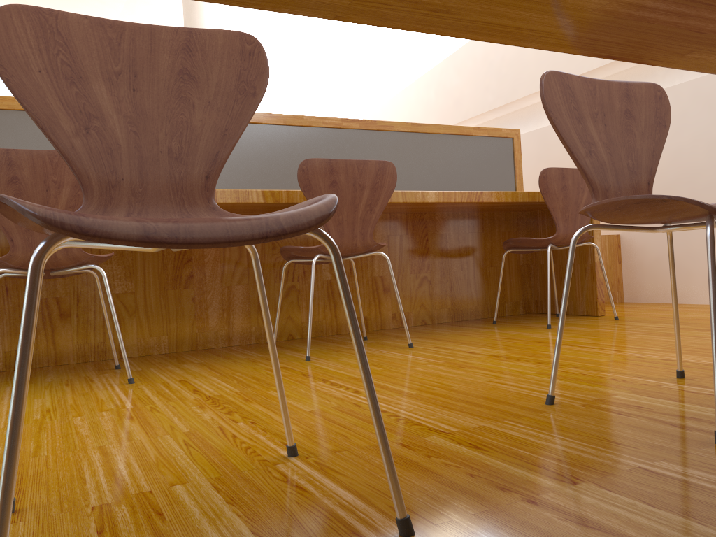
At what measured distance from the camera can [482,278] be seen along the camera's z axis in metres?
3.26

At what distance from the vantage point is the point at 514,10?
0.64 meters

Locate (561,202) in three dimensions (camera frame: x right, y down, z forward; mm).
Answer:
(883, -287, 2695)

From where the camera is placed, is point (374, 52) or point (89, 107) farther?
point (374, 52)

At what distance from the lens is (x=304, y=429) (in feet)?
3.88

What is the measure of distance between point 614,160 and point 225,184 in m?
1.78

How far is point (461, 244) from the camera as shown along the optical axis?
320 centimetres

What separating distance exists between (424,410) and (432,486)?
44cm

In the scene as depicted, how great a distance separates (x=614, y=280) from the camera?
148 inches

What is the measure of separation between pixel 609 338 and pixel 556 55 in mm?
2619

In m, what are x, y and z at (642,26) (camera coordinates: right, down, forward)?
(0.33, -0.28, 0.71)

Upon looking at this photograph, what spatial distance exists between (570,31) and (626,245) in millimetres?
3341

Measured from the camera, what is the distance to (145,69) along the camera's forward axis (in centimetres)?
92

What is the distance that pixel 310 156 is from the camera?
9.46 ft

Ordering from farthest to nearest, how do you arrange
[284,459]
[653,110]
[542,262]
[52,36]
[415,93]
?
[415,93]
[542,262]
[653,110]
[284,459]
[52,36]

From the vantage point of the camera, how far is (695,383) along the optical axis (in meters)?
1.39

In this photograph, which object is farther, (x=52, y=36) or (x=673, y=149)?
(x=673, y=149)

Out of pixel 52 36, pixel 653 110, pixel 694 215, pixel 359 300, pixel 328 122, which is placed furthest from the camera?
pixel 328 122

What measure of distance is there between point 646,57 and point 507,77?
4021 mm

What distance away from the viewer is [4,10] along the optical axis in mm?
834

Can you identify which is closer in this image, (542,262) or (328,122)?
(328,122)

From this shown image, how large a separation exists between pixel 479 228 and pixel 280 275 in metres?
1.13

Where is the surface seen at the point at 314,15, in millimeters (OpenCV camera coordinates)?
(-44, -256, 627)
